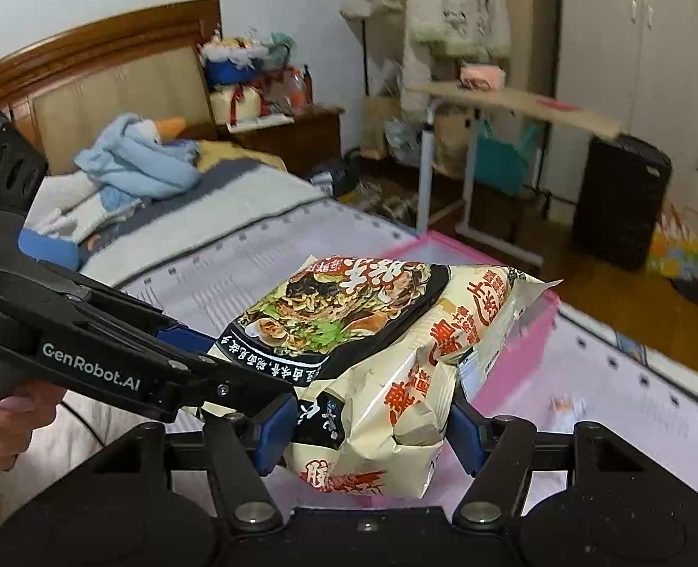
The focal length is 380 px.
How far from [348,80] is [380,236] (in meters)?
1.463

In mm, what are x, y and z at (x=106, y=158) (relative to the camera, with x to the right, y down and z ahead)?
(-667, -357, 865)

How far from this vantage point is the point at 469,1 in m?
1.194

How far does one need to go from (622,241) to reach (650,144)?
0.462 m

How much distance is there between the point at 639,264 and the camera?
1.302 m

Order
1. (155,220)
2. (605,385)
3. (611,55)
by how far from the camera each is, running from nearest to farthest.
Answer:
(605,385), (155,220), (611,55)

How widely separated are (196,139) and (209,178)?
343mm

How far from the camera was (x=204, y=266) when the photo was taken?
69.0 centimetres

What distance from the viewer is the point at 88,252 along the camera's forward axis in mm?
787

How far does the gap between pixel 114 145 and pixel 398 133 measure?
126.7 cm

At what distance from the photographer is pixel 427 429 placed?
11.9 centimetres

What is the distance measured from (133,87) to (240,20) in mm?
556

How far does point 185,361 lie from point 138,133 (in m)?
1.043

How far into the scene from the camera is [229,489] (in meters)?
0.060

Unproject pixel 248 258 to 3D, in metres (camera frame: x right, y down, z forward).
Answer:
(-0.186, -0.047, 0.695)

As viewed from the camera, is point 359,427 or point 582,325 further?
point 582,325

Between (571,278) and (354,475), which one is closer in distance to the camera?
(354,475)

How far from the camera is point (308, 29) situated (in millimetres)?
1527

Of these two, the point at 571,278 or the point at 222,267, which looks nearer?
the point at 222,267

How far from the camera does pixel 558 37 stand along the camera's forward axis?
117.6 cm

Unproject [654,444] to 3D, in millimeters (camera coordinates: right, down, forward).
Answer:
(363, 184, 319)

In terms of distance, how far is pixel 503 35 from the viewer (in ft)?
4.393

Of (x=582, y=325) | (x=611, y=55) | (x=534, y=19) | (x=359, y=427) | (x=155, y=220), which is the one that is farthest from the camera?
(x=534, y=19)
